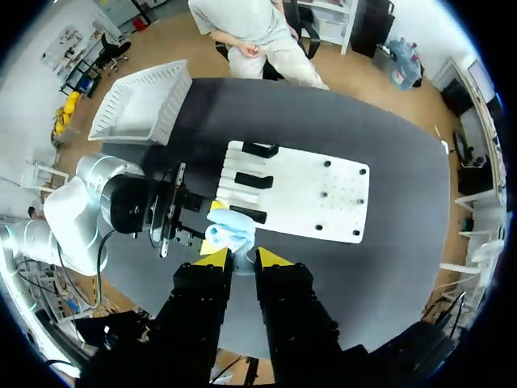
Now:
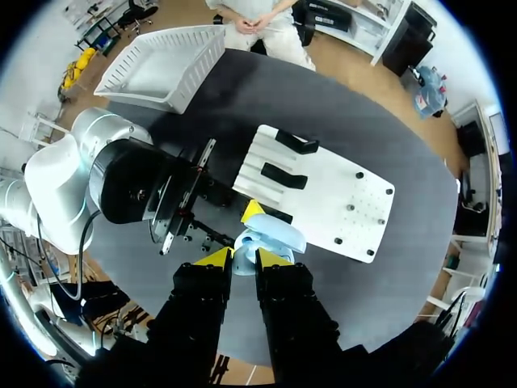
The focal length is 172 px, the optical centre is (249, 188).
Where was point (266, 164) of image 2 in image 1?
[237, 173]
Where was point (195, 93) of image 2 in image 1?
[173, 125]
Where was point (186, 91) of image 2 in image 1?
[164, 126]
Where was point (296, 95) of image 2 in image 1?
[257, 108]
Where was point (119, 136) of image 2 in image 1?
[116, 172]
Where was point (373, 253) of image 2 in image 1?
[359, 233]
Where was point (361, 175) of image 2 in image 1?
[328, 163]
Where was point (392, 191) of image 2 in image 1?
[365, 170]
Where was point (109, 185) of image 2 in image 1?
[115, 206]
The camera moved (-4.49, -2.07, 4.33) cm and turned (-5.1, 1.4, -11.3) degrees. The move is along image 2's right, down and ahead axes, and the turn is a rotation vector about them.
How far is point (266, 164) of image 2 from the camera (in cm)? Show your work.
Same point in image 1: (237, 173)
Lens distortion: small
Without the rotation = (237, 173) rotated by (5.1, -1.4, 11.3) degrees = (237, 155)
Parallax in x = 237 − 266 = -29 px
Pixels from centre = 237 − 249 = -12 px
Depth = (focal length × move right − pixels from centre × move ahead) / parallax = (172 × (-4.49) − (-12) × 4.33) / (-29) = (-772.28 − (-51.96)) / (-29) = -720.32 / (-29) = 24.8 cm
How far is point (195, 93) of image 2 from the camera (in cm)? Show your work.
Same point in image 1: (173, 125)
Lens distortion: too large to triangulate
Estimated depth ≈ 31.7 cm
